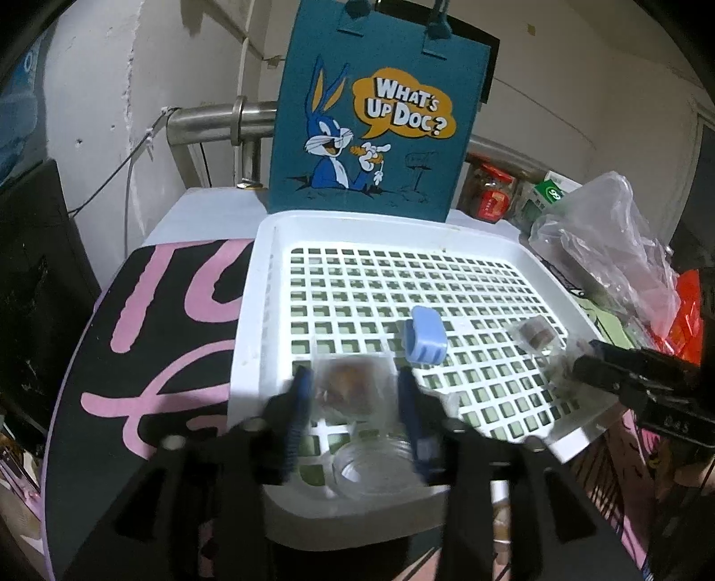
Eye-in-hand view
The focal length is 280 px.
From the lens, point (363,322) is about 19 centimeters away.
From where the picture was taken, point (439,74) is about 25 centimeters away.
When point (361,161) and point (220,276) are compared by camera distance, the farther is point (361,161).
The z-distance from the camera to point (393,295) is 22 centimeters.
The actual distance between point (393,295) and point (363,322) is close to 4 centimeters.
